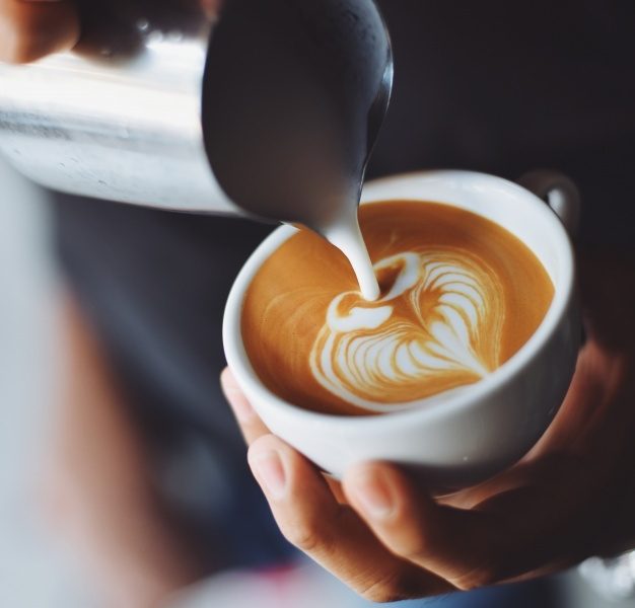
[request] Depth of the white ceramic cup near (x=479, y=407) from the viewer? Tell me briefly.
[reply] 33.2 cm or so.
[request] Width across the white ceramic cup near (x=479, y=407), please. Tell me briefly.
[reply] Close to 10.3 cm.
